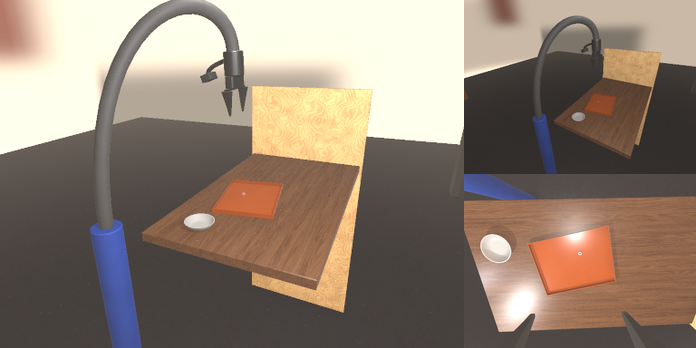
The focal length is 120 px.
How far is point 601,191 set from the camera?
108.0cm

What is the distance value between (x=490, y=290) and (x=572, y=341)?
162.8 cm

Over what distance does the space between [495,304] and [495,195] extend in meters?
0.48

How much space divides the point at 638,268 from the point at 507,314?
539mm

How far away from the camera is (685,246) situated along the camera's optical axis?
41.5cm

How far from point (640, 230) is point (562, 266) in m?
0.28

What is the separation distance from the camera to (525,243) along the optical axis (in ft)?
1.29

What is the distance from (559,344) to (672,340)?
64.26 inches

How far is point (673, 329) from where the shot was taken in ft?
5.50

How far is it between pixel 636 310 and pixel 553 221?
0.47 m

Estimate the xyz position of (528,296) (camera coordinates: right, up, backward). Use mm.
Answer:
(-195, -134, -460)

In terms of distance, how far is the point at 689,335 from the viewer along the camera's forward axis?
5.670 feet

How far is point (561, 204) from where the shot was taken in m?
0.36

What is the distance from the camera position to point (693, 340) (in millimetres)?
1768

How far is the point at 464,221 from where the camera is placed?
36.4 centimetres

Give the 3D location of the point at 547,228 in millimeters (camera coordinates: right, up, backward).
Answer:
(-101, 102, -379)

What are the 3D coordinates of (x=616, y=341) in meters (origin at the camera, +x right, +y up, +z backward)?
(0.524, -1.141, -1.718)

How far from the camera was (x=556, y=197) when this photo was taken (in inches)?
42.67
